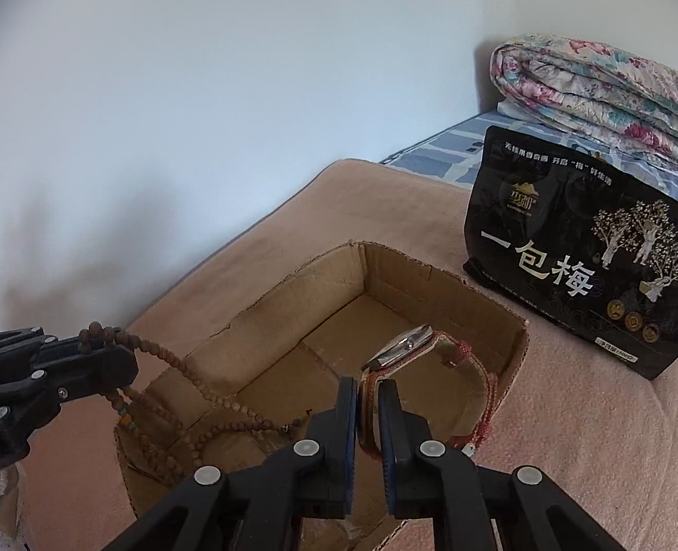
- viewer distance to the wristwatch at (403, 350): 13 centimetres.
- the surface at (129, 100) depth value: 26 centimetres.
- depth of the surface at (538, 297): 24 centimetres.
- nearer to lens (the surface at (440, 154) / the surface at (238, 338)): The surface at (238, 338).
